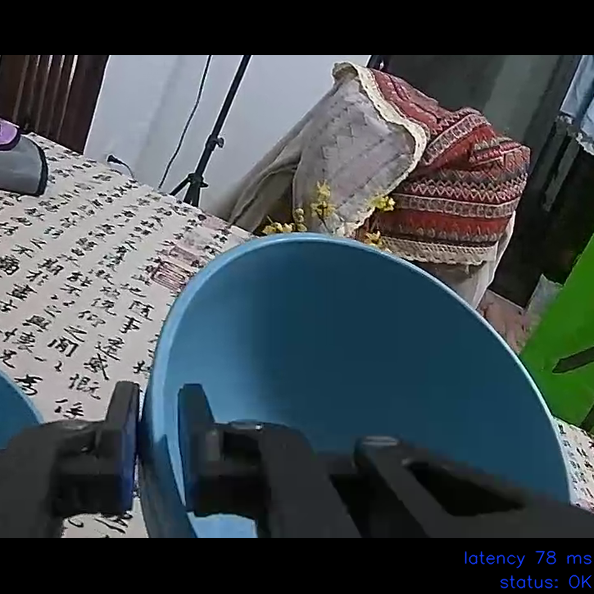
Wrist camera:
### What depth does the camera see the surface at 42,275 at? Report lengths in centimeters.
That's 49.9 centimeters.

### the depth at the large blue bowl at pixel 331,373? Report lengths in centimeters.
The depth is 23.9 centimeters.

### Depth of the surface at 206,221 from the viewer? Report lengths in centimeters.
The depth is 80.1 centimeters.

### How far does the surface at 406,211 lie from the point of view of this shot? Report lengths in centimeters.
I'd say 126.8 centimeters.

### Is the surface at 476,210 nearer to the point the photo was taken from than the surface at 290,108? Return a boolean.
True

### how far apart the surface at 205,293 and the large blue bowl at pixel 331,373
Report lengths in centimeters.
Best guess: 7.5 centimeters.

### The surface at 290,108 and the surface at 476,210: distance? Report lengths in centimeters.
Roughly 89.6 centimeters.

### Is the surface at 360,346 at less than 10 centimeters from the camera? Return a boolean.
False

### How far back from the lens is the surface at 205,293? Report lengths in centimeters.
Around 18.5 centimeters.

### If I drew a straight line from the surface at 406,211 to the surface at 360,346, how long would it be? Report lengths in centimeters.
I get 106.8 centimeters.

